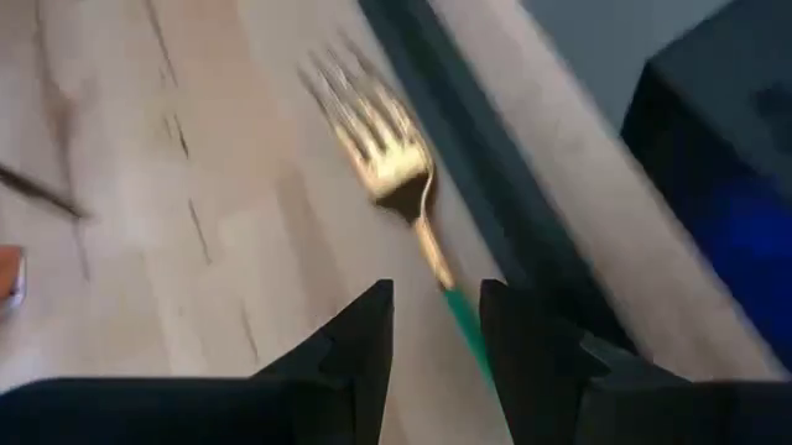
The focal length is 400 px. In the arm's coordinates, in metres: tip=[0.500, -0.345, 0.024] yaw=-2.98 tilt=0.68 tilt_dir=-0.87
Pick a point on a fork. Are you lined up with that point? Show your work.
Fork: at (366, 115)
Spot straight below the gripper: (449, 294)
Error right in the picture: about -0.028 m
Error up in the picture: about 0.063 m
Picture right, in the arm's axes = (cos(yaw), sin(yaw)) = (cos(-2.98), sin(-2.98)) = (-0.987, -0.161)
Picture up, in the arm's axes = (-sin(yaw), cos(yaw)) = (0.161, -0.987)
Move = error right * picture right + error up * picture up = -0.028 * (-0.987, -0.161) + 0.063 * (0.161, -0.987) = (0.038, -0.058) m
New position = tip + move = (0.500, -0.345) + (0.038, -0.058) = (0.538, -0.403) m
Distance to move = sqrt(0.038^2 + (-0.058)^2) = 0.069 m
Lined up (within 0.02 m)? 0.069 >= 0.02, so no
